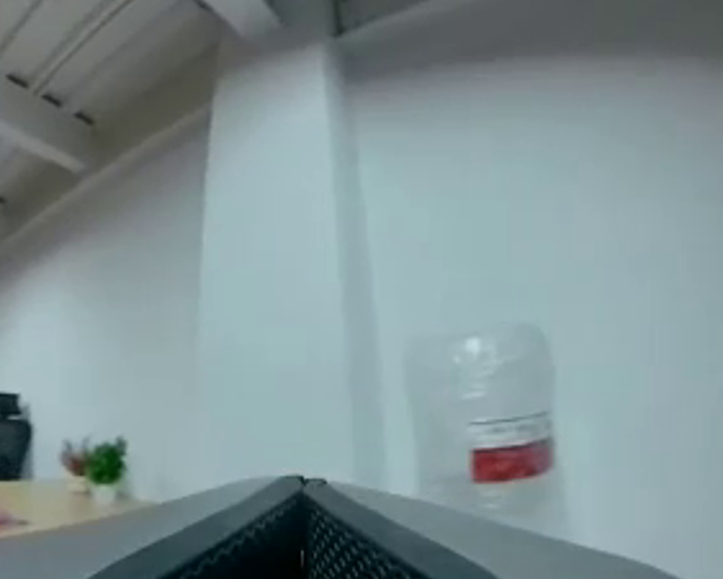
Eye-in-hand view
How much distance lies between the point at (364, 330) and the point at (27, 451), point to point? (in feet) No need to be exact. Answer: ~11 ft.
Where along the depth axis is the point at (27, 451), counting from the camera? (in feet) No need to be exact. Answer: ~8 ft.
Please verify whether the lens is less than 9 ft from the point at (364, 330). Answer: Yes.
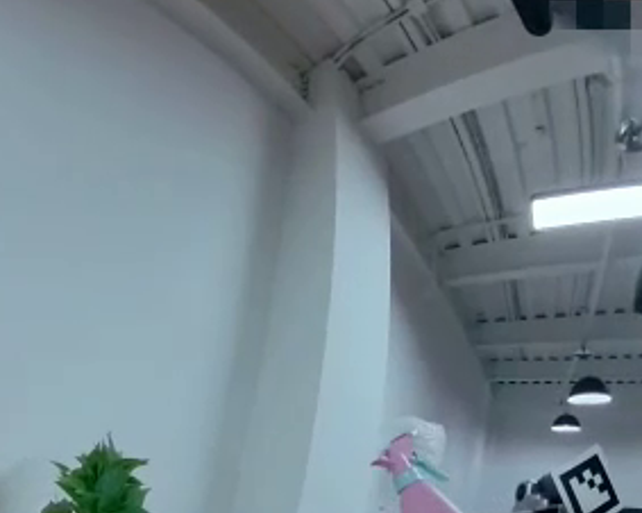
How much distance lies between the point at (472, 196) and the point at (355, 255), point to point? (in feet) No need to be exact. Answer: ~7 ft.
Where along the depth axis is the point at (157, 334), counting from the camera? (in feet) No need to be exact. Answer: ~4 ft.
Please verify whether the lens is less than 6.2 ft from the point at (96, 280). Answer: Yes.
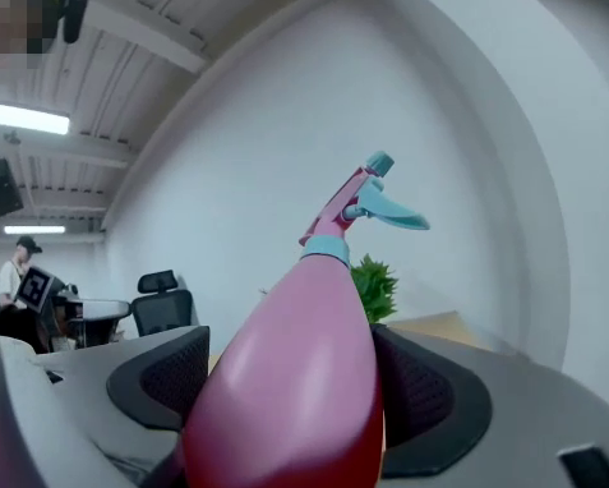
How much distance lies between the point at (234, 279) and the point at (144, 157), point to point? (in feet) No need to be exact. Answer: ~8 ft.
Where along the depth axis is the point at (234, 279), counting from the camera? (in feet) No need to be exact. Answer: ~4 ft.
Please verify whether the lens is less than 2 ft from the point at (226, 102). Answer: No.
